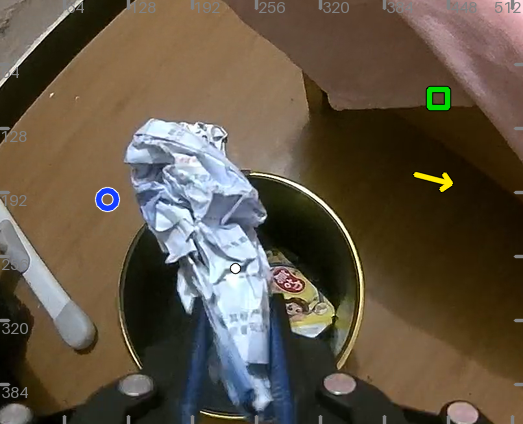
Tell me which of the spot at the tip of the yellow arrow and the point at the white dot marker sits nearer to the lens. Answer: Looks like the point at the white dot marker.
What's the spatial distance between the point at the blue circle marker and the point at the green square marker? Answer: They're about 601 mm apart.
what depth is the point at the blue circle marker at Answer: That's 703 mm.
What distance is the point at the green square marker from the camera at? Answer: Somewhere near 287 mm.
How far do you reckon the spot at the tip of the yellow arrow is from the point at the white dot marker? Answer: The distance is about 599 mm.
